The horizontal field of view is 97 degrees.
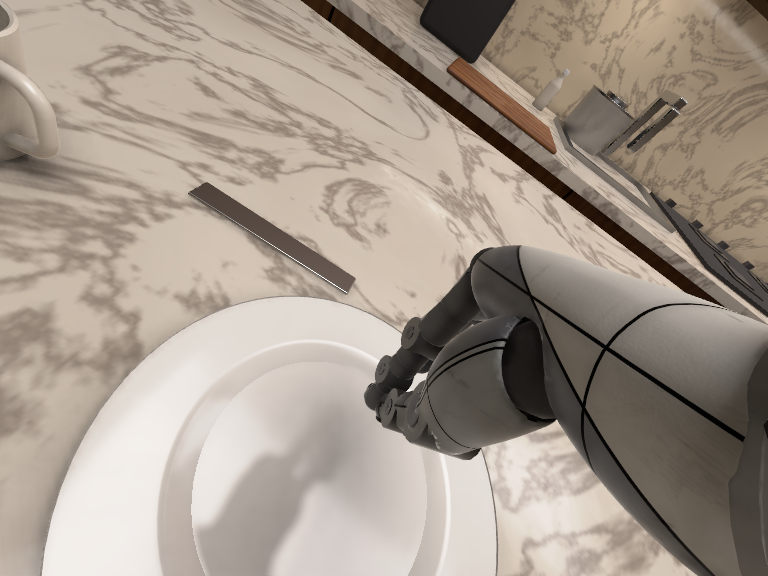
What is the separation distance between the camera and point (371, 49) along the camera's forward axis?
1.166 m

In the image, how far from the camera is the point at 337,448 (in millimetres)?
247

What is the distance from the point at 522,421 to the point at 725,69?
2.360 metres

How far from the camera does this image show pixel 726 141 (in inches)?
67.18

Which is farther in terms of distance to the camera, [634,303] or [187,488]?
[187,488]

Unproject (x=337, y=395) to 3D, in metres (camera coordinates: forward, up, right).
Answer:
(0.272, -0.086, -0.037)

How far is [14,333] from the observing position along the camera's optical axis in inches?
7.84

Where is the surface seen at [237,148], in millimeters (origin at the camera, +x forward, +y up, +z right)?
(401, 165, -174)

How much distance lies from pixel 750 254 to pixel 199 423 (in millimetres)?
2903

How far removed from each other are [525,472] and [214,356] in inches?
11.83

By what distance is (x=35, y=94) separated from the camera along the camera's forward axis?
215 millimetres

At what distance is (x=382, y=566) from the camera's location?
0.713ft

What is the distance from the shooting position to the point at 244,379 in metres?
0.240

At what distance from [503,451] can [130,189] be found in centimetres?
41.9

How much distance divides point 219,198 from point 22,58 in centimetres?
15.0

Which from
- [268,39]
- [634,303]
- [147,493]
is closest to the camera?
[634,303]

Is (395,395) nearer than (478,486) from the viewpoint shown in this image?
Yes

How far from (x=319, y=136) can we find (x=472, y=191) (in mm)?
331

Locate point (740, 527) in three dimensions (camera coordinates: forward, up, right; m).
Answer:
(0.042, -0.030, 0.044)

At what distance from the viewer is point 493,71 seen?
5.342 feet

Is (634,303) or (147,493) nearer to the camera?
(634,303)

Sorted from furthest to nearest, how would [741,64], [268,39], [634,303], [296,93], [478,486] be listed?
[741,64] → [268,39] → [296,93] → [478,486] → [634,303]

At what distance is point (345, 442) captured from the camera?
0.829ft
